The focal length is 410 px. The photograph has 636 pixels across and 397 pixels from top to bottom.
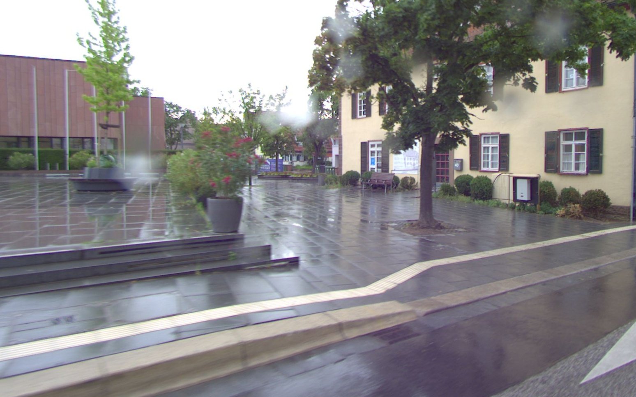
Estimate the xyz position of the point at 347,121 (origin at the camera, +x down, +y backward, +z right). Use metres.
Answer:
(-4.76, -25.75, 1.93)

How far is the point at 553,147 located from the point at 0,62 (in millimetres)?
42591

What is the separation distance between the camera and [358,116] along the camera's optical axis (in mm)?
24817

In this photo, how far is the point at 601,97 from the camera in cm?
1308

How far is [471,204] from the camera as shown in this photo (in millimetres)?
16251

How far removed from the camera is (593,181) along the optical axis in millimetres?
13532

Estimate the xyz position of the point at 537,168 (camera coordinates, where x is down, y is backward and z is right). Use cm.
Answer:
(-109, -1521, 849)

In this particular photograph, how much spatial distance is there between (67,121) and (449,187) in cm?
3552

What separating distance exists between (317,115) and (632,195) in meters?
24.3

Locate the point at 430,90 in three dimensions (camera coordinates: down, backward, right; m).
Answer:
(-2.63, -10.03, 2.85)

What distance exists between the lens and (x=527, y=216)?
551 inches

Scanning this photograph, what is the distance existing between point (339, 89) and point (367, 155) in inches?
548

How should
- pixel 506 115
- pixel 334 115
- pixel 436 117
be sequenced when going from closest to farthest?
1. pixel 436 117
2. pixel 506 115
3. pixel 334 115

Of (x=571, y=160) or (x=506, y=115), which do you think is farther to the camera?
(x=506, y=115)

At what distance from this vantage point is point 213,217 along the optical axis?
6.86m

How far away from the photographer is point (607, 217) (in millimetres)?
12194

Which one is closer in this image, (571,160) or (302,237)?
(302,237)

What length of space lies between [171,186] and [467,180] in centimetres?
1183

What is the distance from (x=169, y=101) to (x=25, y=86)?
116 feet

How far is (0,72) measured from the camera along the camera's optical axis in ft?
118

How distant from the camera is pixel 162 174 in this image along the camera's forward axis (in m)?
10.7

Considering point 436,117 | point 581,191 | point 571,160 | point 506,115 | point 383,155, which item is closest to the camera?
point 436,117
